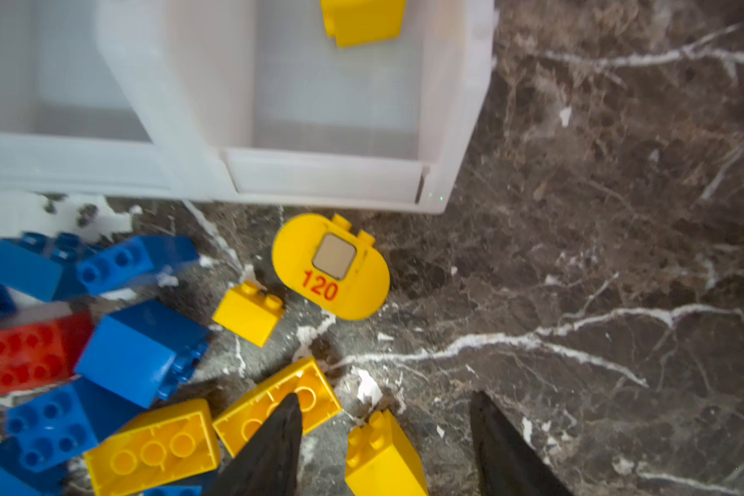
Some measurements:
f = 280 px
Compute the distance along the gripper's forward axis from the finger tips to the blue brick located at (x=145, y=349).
1.6 in

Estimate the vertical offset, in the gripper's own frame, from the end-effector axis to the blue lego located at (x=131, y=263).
up: 1.0 in

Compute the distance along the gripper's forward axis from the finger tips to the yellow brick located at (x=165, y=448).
1.2 in

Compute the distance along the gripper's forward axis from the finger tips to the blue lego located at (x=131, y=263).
1.9 in

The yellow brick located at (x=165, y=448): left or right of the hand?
left

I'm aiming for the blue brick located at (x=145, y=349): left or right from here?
left

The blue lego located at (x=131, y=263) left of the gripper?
yes

